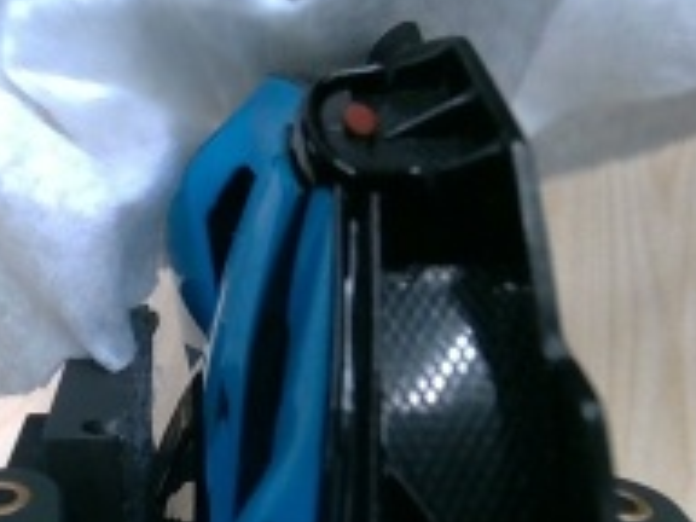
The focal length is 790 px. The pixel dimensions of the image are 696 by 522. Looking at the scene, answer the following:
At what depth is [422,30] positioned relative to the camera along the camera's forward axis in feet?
0.289

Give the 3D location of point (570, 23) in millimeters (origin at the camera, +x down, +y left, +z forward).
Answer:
(-25, -23, 91)

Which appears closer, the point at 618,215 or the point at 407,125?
the point at 407,125

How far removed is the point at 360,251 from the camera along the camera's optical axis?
7.2 centimetres

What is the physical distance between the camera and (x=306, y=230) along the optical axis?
0.244 feet

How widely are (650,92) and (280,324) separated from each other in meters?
0.048

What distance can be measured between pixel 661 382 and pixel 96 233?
176mm

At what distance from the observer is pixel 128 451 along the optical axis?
0.082 m

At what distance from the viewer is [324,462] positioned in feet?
0.218

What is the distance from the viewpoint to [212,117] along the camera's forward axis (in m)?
0.087

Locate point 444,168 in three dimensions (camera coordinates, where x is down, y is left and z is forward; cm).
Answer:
(-0.8, -0.8, 7.3)

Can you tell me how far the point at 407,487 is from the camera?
0.219 feet

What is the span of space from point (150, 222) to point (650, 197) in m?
0.209

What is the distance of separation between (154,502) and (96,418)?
13mm

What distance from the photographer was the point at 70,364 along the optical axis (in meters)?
0.091

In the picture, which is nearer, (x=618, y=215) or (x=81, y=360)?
(x=81, y=360)

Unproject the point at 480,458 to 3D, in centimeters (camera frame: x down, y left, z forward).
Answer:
(1.6, -1.1, 6.8)

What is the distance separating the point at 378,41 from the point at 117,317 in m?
0.042

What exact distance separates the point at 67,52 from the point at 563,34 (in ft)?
0.174

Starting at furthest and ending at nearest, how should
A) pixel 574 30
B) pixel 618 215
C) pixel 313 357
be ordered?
pixel 618 215
pixel 574 30
pixel 313 357

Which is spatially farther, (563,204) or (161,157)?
(563,204)

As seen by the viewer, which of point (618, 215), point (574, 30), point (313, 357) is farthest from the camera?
point (618, 215)

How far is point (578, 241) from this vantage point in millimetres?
251
